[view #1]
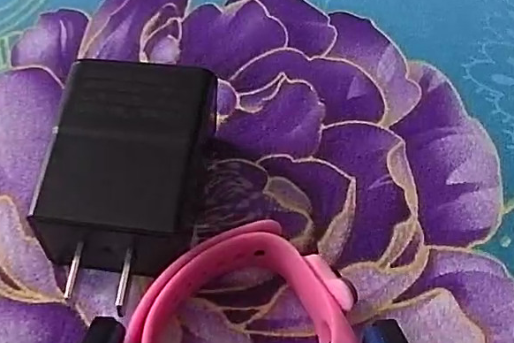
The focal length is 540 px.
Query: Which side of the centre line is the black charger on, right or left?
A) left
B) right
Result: A
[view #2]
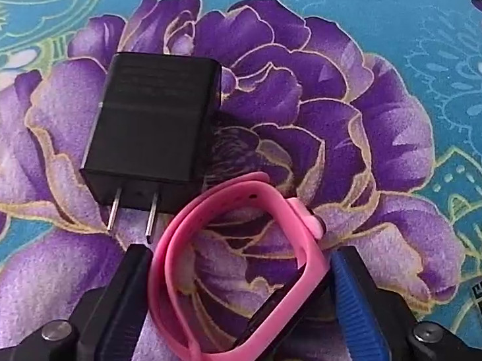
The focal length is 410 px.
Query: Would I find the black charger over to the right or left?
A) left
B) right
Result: A
